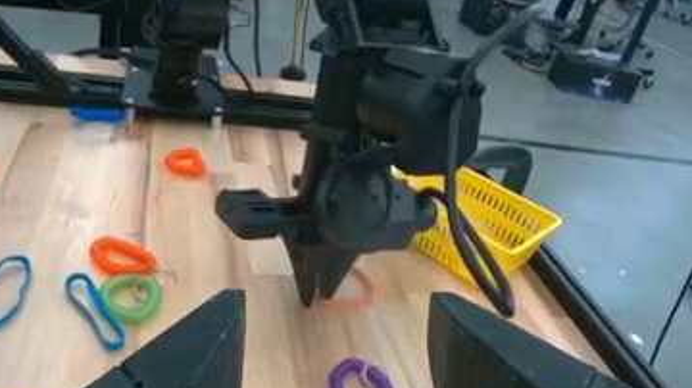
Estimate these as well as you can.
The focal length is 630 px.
What is the depth separation between the spot at (333, 154) and the spot at (633, 363), the farther of the two? Tell me briefly. Answer: About 82 mm.
i need the depth for the spot at (404, 266)
Tell me briefly. Answer: Approximately 604 mm.
Quick one: depth of the spot at (689, 106)? Tell me briefly. Answer: 4570 mm, roughly.
